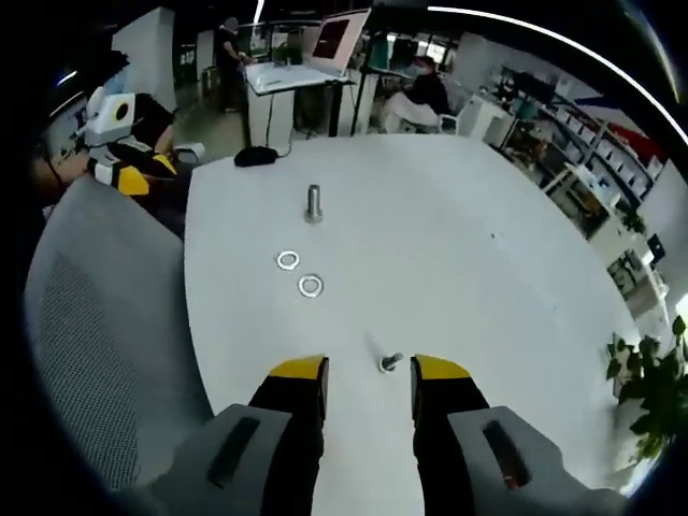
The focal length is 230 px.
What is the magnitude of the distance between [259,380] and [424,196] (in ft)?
1.59

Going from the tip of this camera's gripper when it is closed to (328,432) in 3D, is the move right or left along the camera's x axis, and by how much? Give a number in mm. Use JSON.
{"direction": "left", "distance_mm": 46}

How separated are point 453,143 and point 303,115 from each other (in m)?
1.98

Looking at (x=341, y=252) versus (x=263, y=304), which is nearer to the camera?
(x=263, y=304)

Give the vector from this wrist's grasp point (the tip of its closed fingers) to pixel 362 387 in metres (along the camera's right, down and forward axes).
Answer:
(-0.006, 0.105, 0.119)

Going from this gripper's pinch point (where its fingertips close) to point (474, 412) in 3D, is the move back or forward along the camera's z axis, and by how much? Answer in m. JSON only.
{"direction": "back", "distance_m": 0.072}

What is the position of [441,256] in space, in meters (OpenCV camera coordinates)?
(0.151, -0.001, 0.396)

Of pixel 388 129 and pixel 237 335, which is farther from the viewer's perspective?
pixel 388 129

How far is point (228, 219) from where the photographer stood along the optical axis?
371 millimetres

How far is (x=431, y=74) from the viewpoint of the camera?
5.325ft

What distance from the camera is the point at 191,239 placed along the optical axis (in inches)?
13.05

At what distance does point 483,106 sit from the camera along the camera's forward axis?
2.78 m

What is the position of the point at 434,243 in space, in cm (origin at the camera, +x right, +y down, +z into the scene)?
(14.4, -2.6, 41.3)

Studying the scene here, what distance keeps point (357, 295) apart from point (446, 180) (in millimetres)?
444

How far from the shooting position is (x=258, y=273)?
0.32 m

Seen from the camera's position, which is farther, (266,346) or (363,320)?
(363,320)

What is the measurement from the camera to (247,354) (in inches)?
9.64

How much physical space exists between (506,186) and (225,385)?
36.21 inches

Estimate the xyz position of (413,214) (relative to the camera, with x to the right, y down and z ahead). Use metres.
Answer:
(0.113, -0.088, 0.454)

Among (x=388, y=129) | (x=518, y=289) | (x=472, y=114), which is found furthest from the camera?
(x=472, y=114)

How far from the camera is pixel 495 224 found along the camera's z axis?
496 millimetres

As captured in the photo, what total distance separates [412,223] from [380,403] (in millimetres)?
327

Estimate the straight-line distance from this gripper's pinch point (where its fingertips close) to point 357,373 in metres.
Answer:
0.16

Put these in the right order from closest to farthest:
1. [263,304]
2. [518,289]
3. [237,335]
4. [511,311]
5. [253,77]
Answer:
[237,335], [263,304], [511,311], [518,289], [253,77]

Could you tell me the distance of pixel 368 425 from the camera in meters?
0.22

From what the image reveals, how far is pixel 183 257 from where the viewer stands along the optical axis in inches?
12.59

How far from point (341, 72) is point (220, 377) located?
0.76 m
